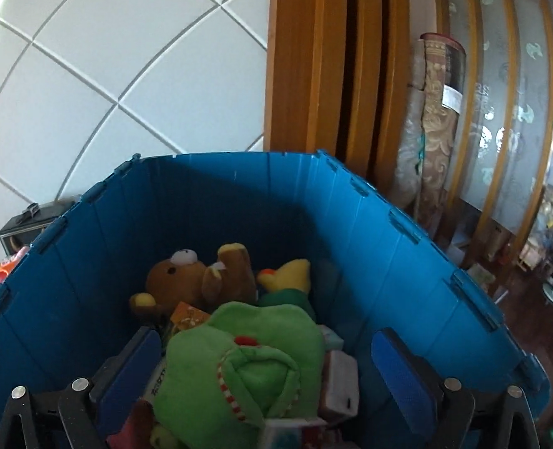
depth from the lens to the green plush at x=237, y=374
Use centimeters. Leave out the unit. 22.5
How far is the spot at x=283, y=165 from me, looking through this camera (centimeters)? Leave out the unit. 54.3
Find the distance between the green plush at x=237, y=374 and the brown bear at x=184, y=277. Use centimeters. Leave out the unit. 17.0
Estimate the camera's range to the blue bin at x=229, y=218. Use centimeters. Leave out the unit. 57.0
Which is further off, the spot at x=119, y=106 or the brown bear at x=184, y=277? spot at x=119, y=106
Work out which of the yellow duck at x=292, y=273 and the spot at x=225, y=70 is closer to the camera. yellow duck at x=292, y=273
